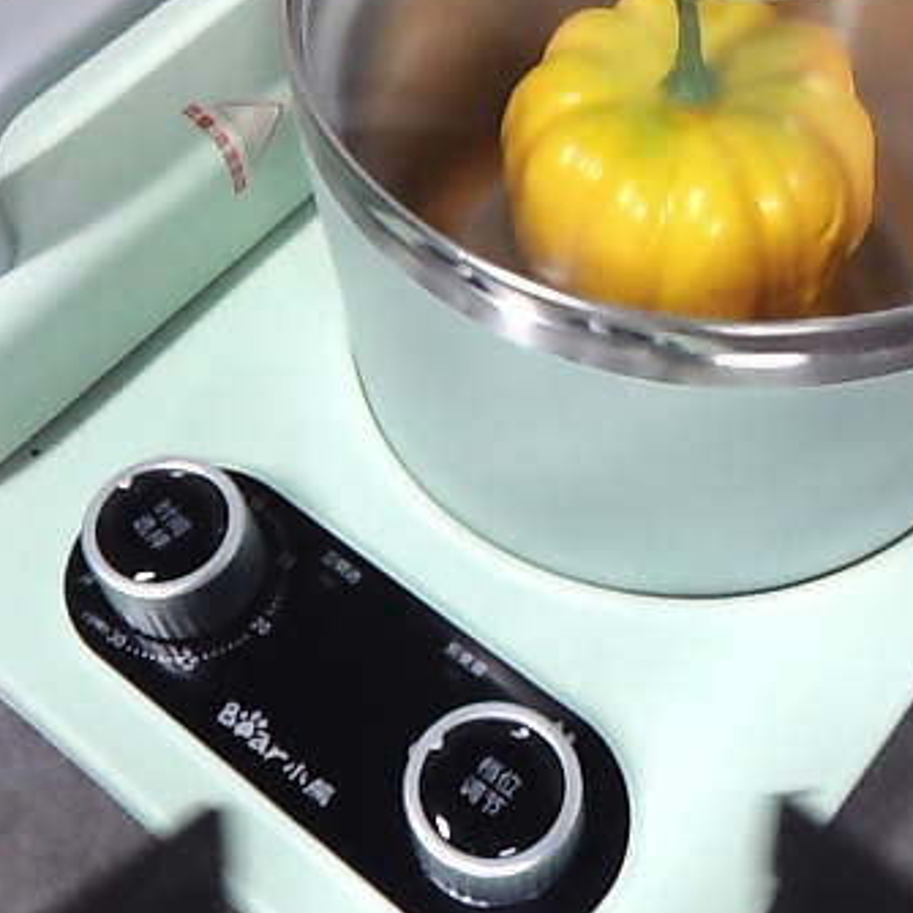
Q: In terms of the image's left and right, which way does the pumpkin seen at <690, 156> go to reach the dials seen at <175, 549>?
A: Left.
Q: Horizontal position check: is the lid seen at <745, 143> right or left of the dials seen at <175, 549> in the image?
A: Right.
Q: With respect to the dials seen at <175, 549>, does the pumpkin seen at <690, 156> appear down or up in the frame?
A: Up.
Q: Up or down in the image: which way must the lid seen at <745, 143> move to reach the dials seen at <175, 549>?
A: Down.
